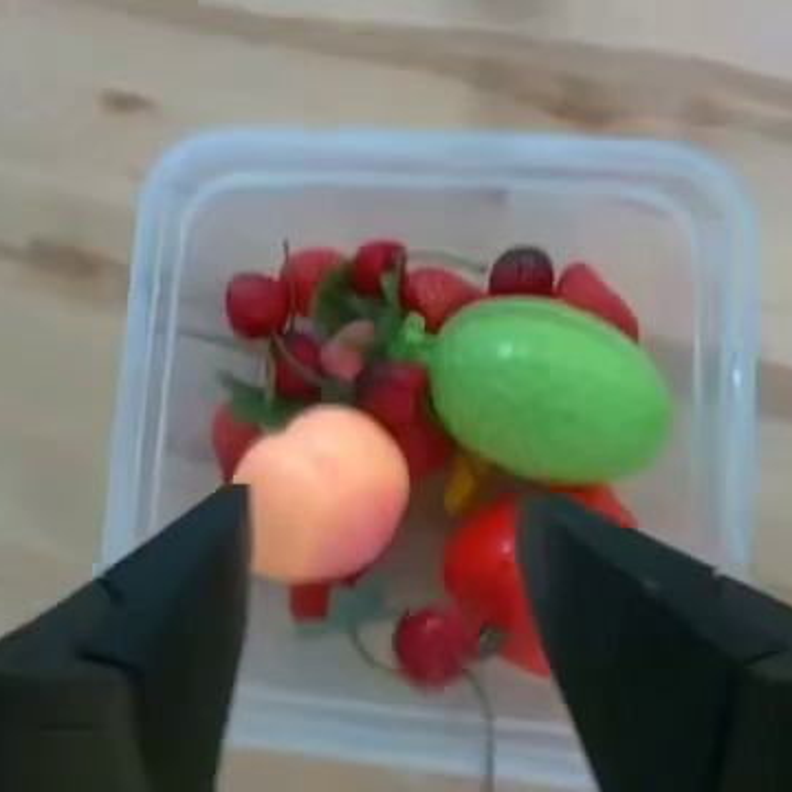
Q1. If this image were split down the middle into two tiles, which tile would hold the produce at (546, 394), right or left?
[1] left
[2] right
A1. [2] right

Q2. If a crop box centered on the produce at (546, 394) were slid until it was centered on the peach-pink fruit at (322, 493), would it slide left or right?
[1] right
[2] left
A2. [2] left

